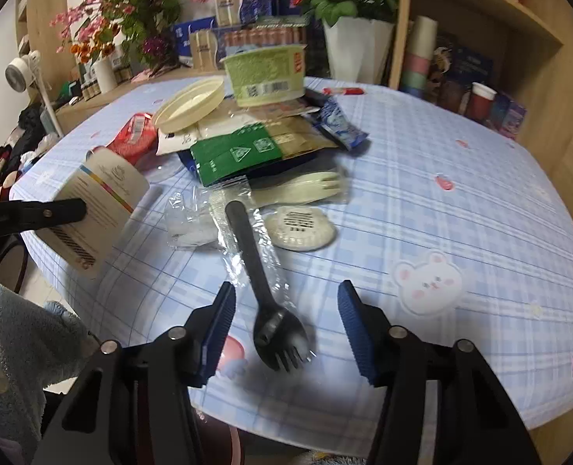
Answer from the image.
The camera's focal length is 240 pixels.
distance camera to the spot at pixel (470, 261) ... 17 centimeters
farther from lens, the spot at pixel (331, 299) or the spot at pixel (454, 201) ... the spot at pixel (454, 201)
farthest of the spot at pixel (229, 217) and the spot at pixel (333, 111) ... the spot at pixel (333, 111)
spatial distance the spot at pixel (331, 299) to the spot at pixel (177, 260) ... 12 centimeters
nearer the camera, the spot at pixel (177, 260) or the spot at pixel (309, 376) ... the spot at pixel (309, 376)
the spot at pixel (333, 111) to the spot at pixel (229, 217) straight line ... 15 centimeters
